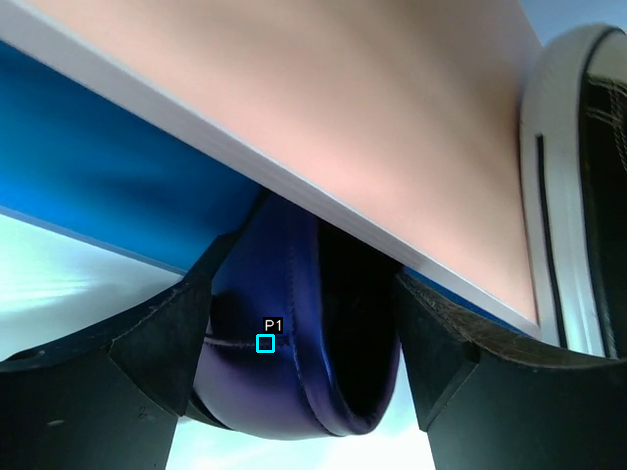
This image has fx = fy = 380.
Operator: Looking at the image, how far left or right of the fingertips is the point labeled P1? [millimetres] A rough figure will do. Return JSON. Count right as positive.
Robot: {"right_mm": -11}
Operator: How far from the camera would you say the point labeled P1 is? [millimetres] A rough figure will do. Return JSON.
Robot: {"estimate_mm": 127}
